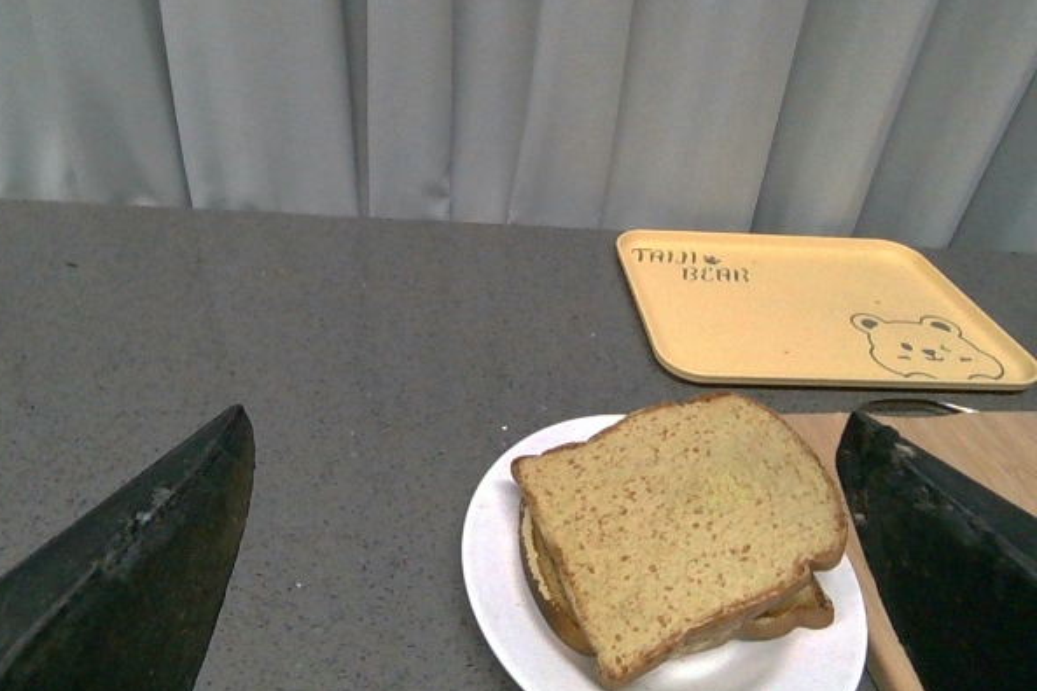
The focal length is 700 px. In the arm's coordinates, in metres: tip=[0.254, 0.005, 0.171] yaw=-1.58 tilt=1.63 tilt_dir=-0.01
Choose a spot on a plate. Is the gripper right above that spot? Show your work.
Plate: at (801, 670)
Where the gripper would land: below the image
Error right in the image ≈ 0.145 m
Error up in the image ≈ 0.125 m
Image right, in the arm's axes = (cos(yaw), sin(yaw)) = (cos(-1.58), sin(-1.58)) = (-0.009, -1.000)
Image up, in the arm's axes = (-sin(yaw), cos(yaw)) = (1.000, -0.009)
Move = error right × image right + error up × image up = 0.145 × (-0.009, -1.000) + 0.125 × (1.000, -0.009) = (0.124, -0.146) m
Goal = tip + move = (0.254, 0.005) + (0.124, -0.146) = (0.378, -0.141) m
Length of the move = √(0.124² + (-0.146)²) = 0.192 m
Lined up (within 0.02 m)? 0.192 ≥ 0.02, so no
